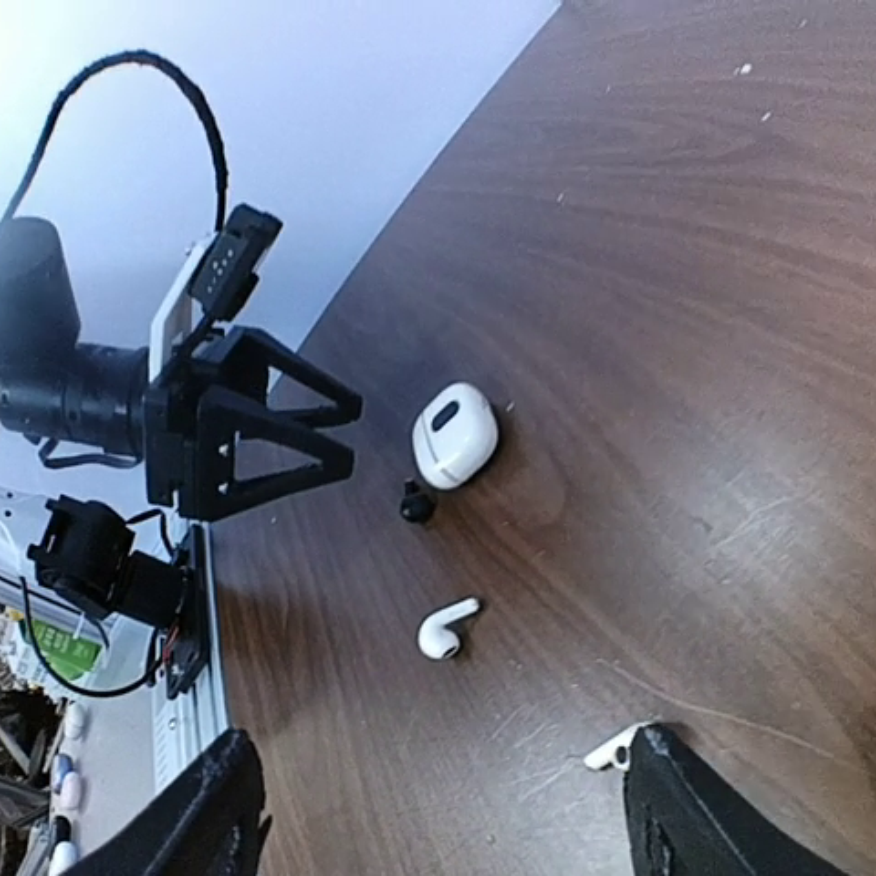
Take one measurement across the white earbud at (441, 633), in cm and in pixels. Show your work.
Actual size ≈ 2.7 cm
Edges: (429, 657), (458, 602)
Apparent size = sqrt((458 - 429)^2 + (657 - 602)^2) = 62 px
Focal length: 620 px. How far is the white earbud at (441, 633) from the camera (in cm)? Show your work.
Depth = focal length * actual size / apparent size = 620 * 2.7 / 62 = 27.0 cm
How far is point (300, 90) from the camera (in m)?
0.566
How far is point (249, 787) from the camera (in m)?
0.088
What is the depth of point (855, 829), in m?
0.109
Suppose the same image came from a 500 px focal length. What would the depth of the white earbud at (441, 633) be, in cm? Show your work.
Depth = focal length * actual size / apparent size = 500 * 2.7 / 62 = 21.8 cm
